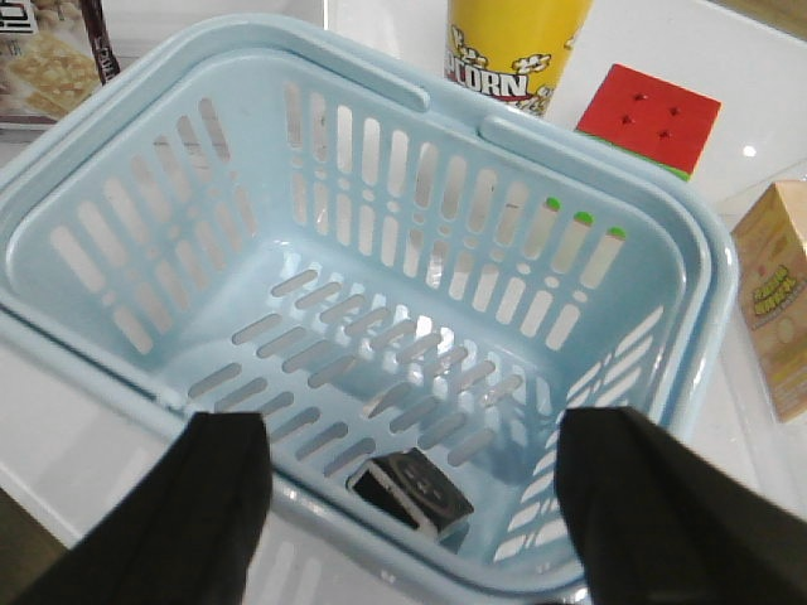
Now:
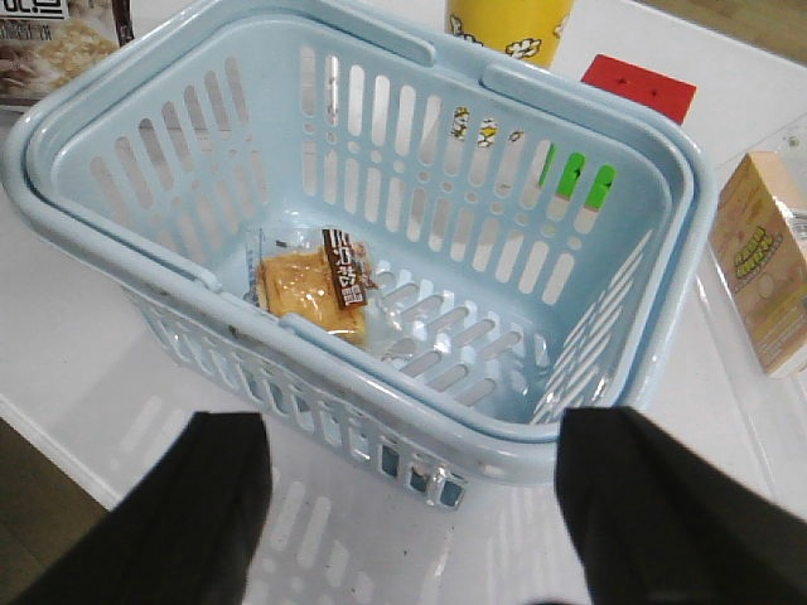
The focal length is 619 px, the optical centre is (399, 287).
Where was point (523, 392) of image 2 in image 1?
[524, 444]
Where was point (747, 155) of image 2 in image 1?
[773, 185]
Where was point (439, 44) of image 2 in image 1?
[433, 90]
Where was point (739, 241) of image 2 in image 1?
[759, 276]
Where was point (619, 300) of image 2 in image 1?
[625, 389]
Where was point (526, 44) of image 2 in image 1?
[534, 60]
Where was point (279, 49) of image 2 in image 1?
[260, 85]
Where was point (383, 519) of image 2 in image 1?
[375, 587]
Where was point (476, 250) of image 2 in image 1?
[475, 291]
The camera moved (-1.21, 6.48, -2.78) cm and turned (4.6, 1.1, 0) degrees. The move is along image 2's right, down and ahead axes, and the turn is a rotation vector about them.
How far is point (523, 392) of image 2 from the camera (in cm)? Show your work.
In image 1: (524, 444)
Lens distortion: small
With the camera's turn undone = (524, 444) rotated by (-4.6, -1.1, 0) degrees = (515, 497)
Disparity in y = 497 - 392 = 105 px
Pixels from centre = 497 - 287 = 210 px
Depth = (focal length × move down - pixels from centre × move ahead) / disparity = (619 × 6.48 - 210 × (-2.78)) / 105 = (4011.12 - (-583.8)) / 105 = 4594.92 / 105 = 43.8 cm
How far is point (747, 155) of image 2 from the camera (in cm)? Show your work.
In image 1: (773, 185)
Lens distortion: small
With the camera's turn undone = (773, 185) rotated by (-4.6, -1.1, 0) degrees = (753, 236)
Disparity in y = 236 - 155 = 81 px
Pixels from centre = 236 - 287 = -51 px
Depth = (focal length × move down - pixels from centre × move ahead) / disparity = (619 × 6.48 - (-51) × (-2.78)) / 81 = (4011.12 - 141.78) / 81 = 3869.34 / 81 = 47.8 cm
